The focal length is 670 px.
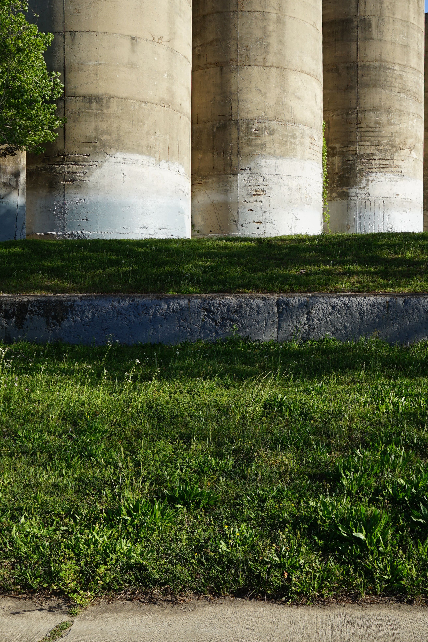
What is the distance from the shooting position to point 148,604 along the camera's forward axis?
317 centimetres

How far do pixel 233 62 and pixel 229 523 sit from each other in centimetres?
2379

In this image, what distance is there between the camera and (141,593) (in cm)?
326

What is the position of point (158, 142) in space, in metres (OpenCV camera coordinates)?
(-1.84, -5.96, 21.95)

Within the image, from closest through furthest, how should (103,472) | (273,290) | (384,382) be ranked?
(103,472)
(384,382)
(273,290)

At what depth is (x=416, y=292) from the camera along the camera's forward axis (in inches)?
402

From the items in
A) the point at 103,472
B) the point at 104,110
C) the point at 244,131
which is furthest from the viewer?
the point at 244,131

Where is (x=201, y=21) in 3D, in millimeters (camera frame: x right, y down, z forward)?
(-510, -11760, 25535)

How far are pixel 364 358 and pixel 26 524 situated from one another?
5388mm

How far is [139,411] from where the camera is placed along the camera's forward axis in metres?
5.95

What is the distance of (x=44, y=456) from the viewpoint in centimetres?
485

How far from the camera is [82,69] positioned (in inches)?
822

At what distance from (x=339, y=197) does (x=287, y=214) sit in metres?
6.20

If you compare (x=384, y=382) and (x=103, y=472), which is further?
(x=384, y=382)

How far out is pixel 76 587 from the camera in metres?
3.26

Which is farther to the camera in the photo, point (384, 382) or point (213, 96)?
point (213, 96)

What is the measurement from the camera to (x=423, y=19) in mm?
32123

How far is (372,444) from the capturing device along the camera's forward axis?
483cm

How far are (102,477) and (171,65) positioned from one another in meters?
20.3

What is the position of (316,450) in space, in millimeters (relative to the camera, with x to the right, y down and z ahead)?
(738, 926, 4793)

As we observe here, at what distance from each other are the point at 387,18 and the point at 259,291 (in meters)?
24.7

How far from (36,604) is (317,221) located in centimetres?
2483

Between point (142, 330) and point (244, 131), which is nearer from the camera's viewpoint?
point (142, 330)
